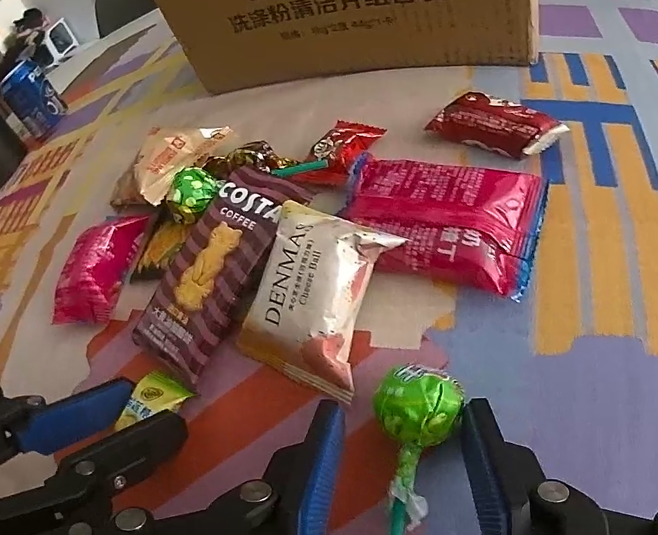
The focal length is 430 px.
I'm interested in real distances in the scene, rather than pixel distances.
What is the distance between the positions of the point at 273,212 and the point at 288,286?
0.04 meters

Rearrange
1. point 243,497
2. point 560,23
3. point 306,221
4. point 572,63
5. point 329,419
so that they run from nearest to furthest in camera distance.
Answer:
point 243,497
point 329,419
point 306,221
point 572,63
point 560,23

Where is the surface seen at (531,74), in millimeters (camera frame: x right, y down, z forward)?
(108, -111, 201)

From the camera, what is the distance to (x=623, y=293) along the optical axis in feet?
0.40

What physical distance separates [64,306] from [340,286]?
16.8 centimetres

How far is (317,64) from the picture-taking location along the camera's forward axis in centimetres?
25.1

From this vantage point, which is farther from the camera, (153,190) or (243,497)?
(153,190)

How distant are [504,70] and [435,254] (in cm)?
14.2

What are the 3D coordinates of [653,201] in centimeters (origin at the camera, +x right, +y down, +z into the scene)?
(12.9, -3.0, 13.4)

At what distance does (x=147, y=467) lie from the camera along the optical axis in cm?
12.7

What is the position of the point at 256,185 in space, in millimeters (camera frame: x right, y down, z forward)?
(-32, -35, 179)

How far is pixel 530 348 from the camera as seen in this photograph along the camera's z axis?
0.12 meters

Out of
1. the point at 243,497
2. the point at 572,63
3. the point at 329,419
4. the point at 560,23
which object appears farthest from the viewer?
the point at 560,23

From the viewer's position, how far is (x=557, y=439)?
0.10 m

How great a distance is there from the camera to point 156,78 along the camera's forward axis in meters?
0.40

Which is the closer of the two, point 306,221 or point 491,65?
point 306,221

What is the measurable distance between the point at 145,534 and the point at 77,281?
16.4cm

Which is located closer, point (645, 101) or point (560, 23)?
point (645, 101)

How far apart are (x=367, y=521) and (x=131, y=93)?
45.5 centimetres

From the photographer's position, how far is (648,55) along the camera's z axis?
0.607ft

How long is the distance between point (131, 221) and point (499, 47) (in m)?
0.22

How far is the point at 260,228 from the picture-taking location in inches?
6.55

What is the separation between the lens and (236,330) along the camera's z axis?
0.17 m
